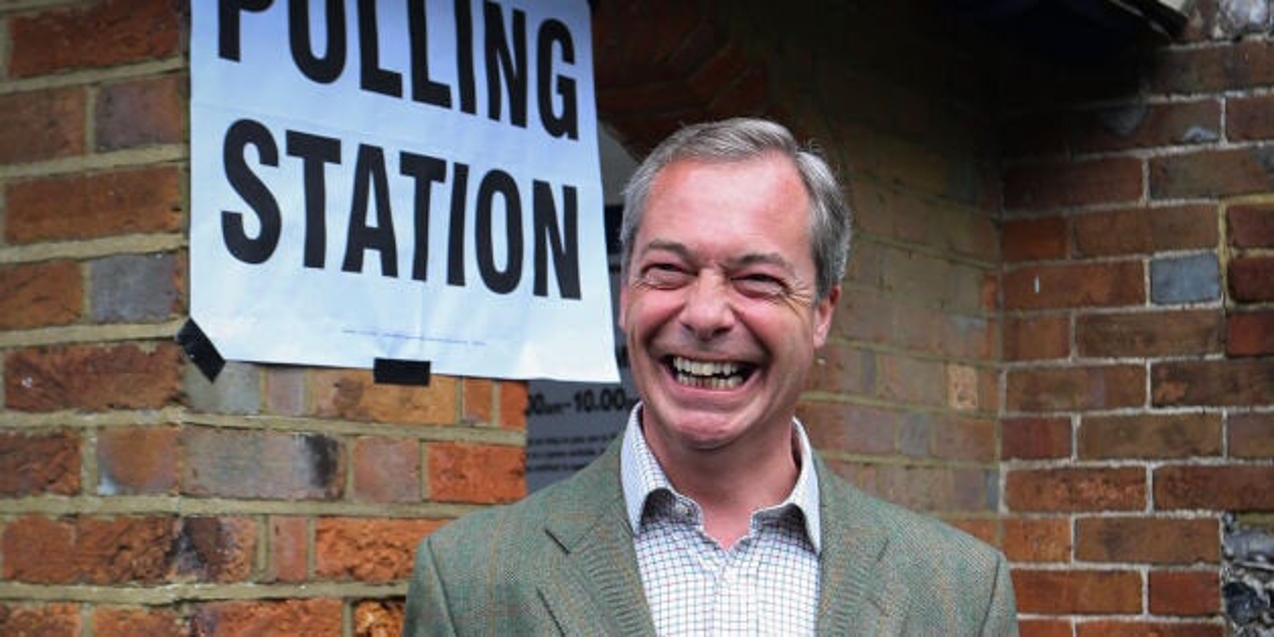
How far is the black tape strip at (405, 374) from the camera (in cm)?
282.0
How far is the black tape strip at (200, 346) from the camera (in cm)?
251.2
